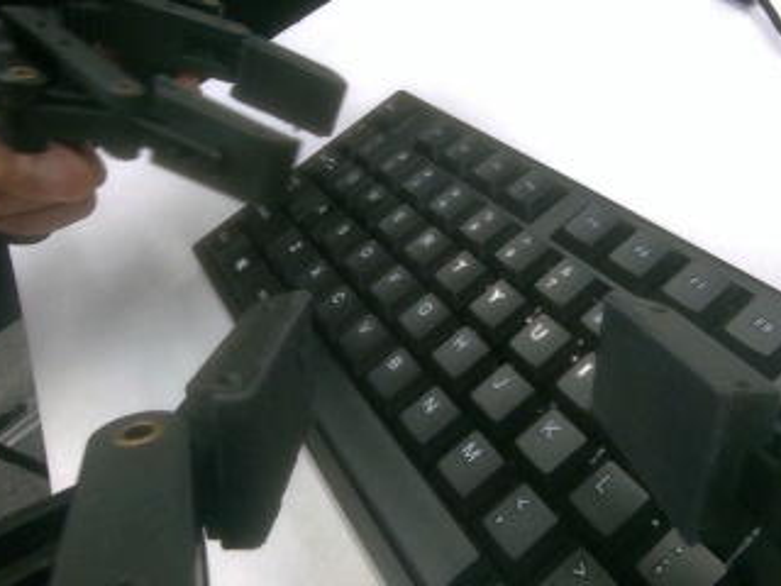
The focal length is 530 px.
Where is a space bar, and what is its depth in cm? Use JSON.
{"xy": [438, 555], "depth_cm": 13.0}
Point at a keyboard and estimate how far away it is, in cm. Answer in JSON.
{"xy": [462, 257], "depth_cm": 18.1}
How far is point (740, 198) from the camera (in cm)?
18.6
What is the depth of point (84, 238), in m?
0.306
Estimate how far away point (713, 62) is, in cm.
23.4
